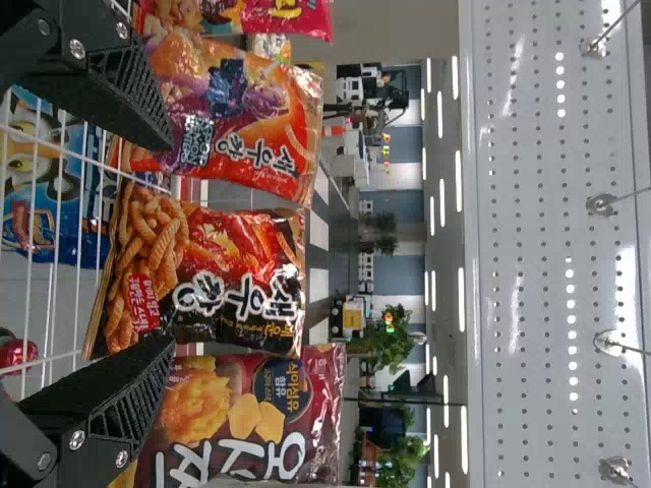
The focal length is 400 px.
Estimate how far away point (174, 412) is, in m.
0.373
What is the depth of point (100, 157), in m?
0.450
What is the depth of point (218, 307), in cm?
38.1
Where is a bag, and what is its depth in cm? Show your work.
Location: (197, 273)
Endpoints: (104, 269), (303, 294)
Span in the image = √((303 - 104)² + (294 - 269)²) = 201 px
Physical span ≈ 19.8 cm
Distance from the camera = focal length × physical span / span in the image = 400 × 19.8 / 201 = 39.4 cm
